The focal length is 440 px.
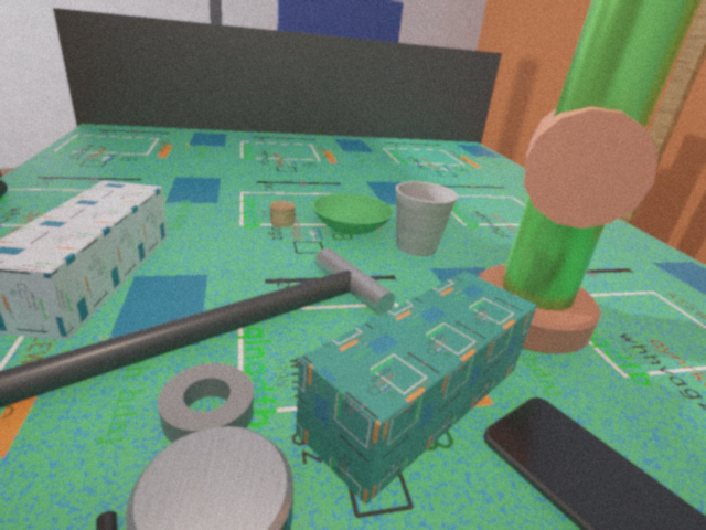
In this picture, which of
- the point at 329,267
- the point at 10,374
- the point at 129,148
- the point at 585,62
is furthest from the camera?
the point at 129,148

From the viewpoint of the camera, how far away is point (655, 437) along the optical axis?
1.107 feet

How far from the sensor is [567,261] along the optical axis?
1.293ft

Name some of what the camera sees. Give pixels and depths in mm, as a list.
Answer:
- box [76, 258]: 370 mm
- cylinder [282, 213]: 604 mm
- cup [421, 216]: 540 mm
- hammer [191, 330]: 366 mm

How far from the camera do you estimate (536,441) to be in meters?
0.313

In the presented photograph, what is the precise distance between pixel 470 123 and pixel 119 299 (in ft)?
3.478

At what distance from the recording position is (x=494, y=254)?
60.2 centimetres

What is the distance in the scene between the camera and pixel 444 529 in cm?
25.9

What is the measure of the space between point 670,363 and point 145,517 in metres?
0.459

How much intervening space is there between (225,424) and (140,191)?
328 millimetres

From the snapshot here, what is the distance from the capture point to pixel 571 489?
0.281 metres

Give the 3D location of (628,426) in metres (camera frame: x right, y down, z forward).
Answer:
(0.217, 0.128, 0.345)

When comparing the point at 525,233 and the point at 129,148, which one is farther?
the point at 129,148

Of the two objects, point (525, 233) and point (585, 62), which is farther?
point (525, 233)

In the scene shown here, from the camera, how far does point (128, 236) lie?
1.491 ft

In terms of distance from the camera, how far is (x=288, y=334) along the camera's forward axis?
1.334ft

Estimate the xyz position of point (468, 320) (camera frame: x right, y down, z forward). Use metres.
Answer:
(0.087, 0.042, 0.328)

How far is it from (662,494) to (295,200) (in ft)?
1.899
